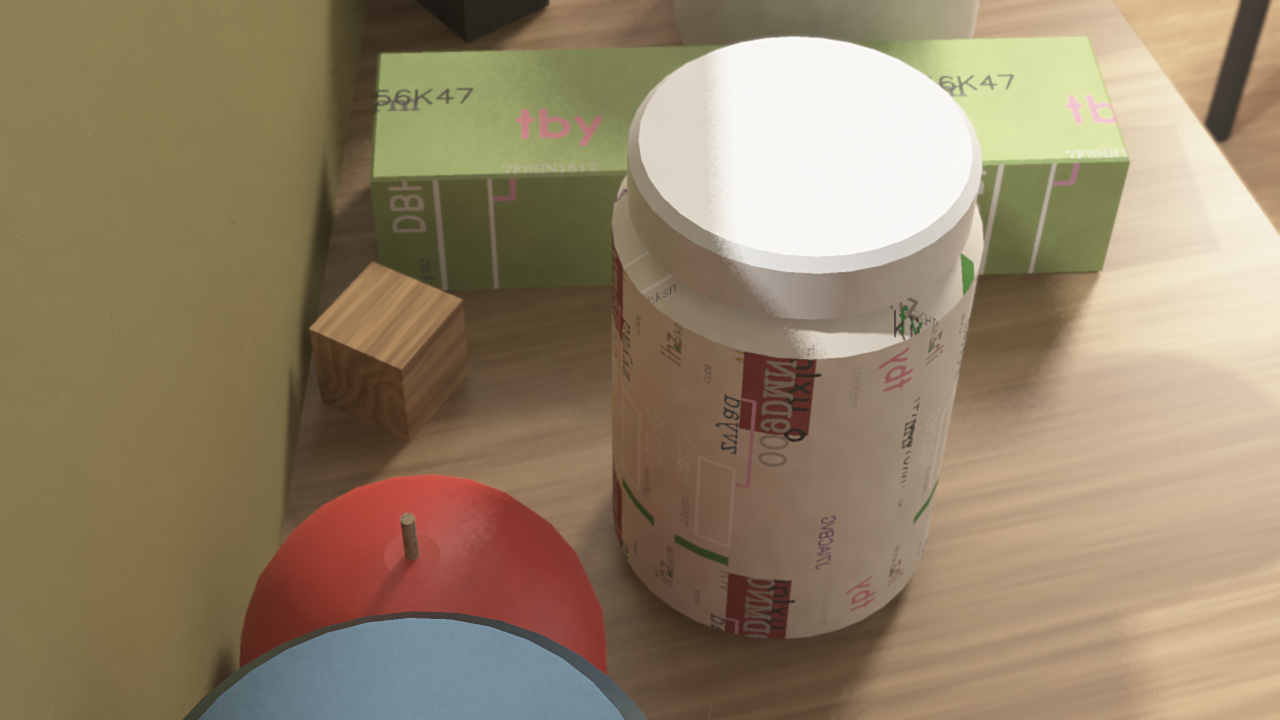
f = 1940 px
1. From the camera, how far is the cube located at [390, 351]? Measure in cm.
42.2 cm from the camera.
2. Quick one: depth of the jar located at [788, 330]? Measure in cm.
About 33.2 cm.
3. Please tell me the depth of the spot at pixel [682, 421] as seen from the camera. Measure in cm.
The depth is 35.5 cm.
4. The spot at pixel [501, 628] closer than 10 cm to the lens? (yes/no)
no
